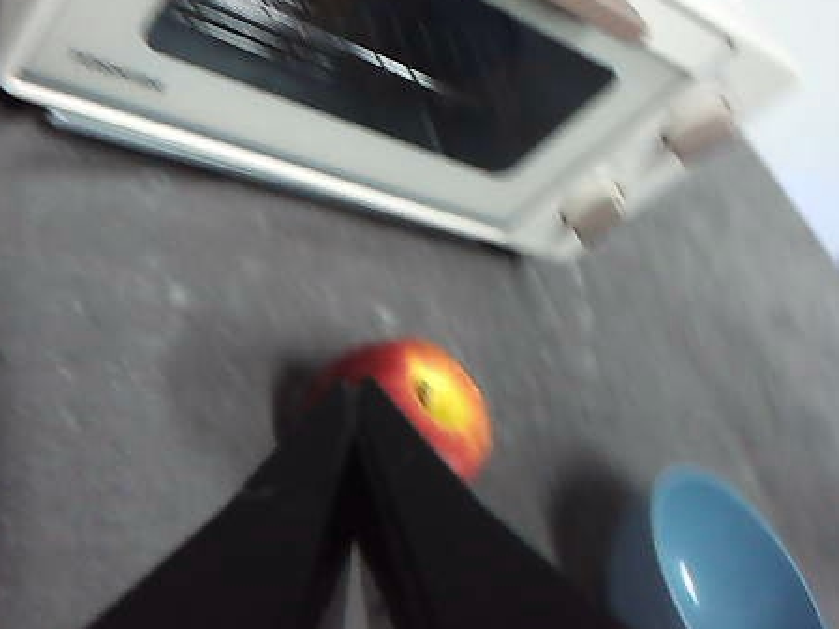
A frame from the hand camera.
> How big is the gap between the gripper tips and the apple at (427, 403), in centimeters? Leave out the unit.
22.1
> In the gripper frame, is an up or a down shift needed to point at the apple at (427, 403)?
down
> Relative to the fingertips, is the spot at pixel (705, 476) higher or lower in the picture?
lower
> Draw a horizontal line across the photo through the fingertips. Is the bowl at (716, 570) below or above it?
below
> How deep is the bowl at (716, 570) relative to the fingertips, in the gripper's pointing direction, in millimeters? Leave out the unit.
252
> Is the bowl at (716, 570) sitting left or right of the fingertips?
right
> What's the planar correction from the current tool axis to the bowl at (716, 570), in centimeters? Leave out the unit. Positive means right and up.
(19.1, -27.4)
